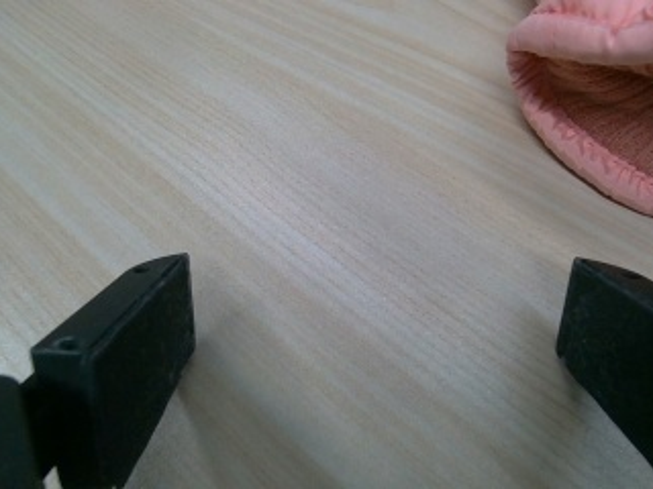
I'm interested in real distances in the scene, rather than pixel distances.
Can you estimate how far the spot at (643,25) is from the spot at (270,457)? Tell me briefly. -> About 0.116 m, straight-line.
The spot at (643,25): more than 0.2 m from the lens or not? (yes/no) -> no
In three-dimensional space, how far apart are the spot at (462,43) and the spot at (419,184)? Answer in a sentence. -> I get 0.062 m.
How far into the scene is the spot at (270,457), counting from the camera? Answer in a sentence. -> The depth is 0.091 m.
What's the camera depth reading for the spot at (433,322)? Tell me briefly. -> Somewhere near 0.104 m.
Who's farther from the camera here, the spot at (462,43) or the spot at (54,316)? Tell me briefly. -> The spot at (462,43).
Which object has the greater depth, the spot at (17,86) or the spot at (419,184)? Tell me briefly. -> Looks like the spot at (17,86).
